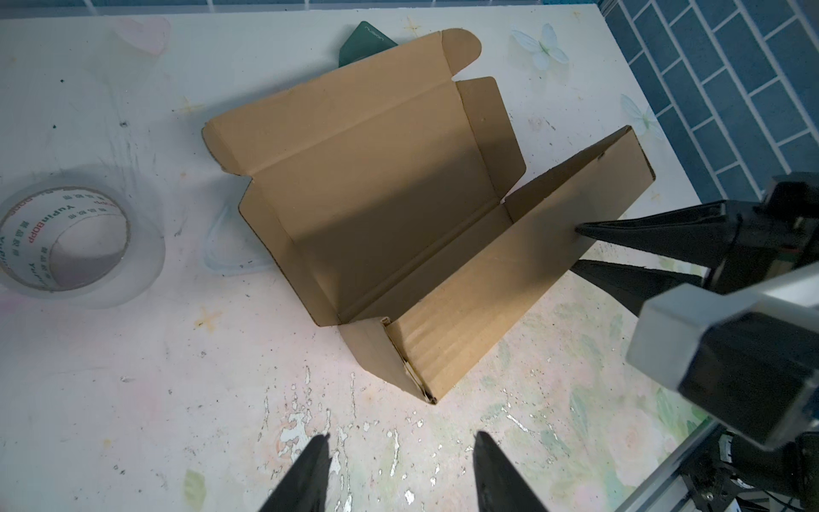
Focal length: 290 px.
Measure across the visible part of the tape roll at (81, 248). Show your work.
Real size ≈ 9.3 cm
Edge pixels: (82, 182), (82, 305)
Apparent size = 305 - 182 = 123 px
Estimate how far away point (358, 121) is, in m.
0.310
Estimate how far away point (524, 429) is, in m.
0.343
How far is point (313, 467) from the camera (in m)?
0.078
